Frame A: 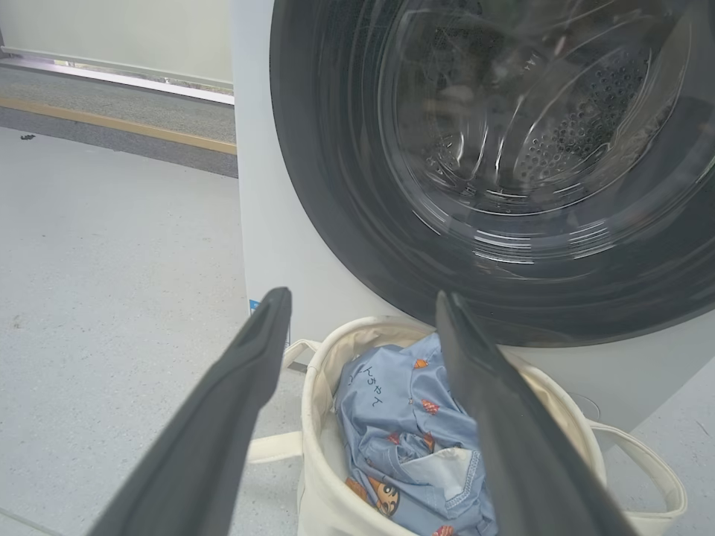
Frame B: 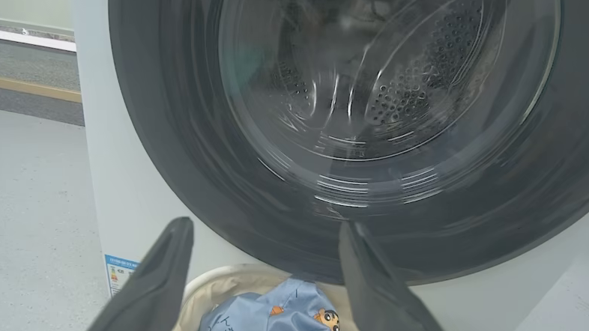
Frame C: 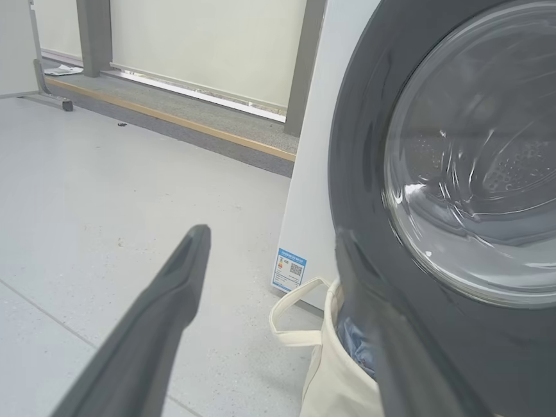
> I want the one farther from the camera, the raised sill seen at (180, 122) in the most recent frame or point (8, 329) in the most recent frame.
Between the raised sill seen at (180, 122) in the most recent frame and point (8, 329) in the most recent frame, the one lying at greater depth is the raised sill seen at (180, 122) in the most recent frame.
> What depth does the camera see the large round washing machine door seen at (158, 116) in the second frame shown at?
The distance between the lens and the large round washing machine door seen at (158, 116) in the second frame shown is 37.3 cm.
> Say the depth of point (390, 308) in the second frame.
Relative to the camera, point (390, 308) in the second frame sits at a depth of 7.3 cm.
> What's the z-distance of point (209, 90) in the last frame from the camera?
Point (209, 90) in the last frame has a depth from the camera of 162.3 cm.
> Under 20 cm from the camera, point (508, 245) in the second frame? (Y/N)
N
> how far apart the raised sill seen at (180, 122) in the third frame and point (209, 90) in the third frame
The raised sill seen at (180, 122) in the third frame and point (209, 90) in the third frame are 28.5 cm apart.
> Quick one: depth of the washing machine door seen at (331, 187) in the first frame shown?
Looking through the camera, the washing machine door seen at (331, 187) in the first frame shown is about 38.1 cm away.
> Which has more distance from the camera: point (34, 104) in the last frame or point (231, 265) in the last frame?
Of the pair point (231, 265) in the last frame and point (34, 104) in the last frame, the one farther out is point (34, 104) in the last frame.
